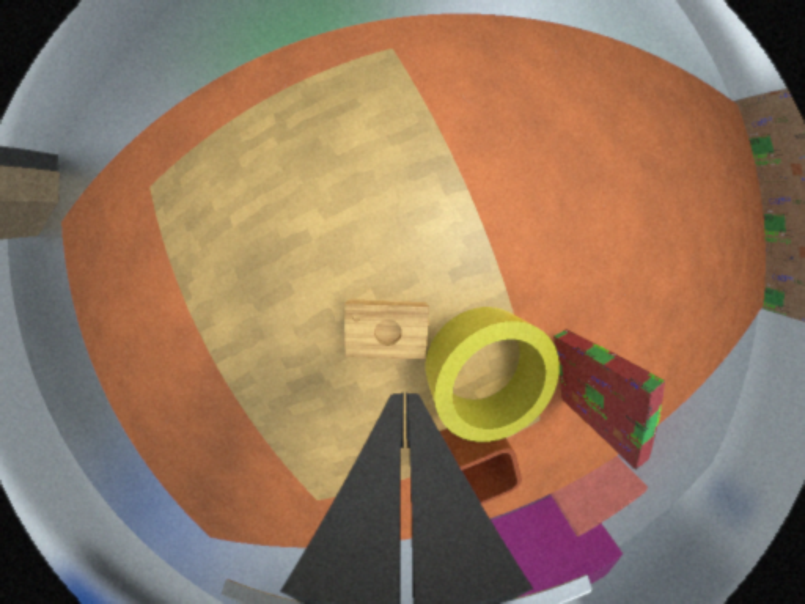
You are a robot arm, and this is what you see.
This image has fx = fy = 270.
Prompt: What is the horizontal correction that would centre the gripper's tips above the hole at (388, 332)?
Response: 0.011 metres

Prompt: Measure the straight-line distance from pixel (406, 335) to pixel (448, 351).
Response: 0.036 metres

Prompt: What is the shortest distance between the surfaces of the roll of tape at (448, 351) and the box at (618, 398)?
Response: 0.026 metres

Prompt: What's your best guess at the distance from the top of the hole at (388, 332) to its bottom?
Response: 0.009 metres

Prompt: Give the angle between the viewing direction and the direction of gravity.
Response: 12°

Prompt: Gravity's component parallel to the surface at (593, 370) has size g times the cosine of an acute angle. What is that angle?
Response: 0°

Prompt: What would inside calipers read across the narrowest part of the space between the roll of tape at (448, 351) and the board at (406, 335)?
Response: 0.005 metres

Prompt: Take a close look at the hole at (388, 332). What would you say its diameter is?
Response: 0.021 metres

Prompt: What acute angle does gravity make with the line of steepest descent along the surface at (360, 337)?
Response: 90°

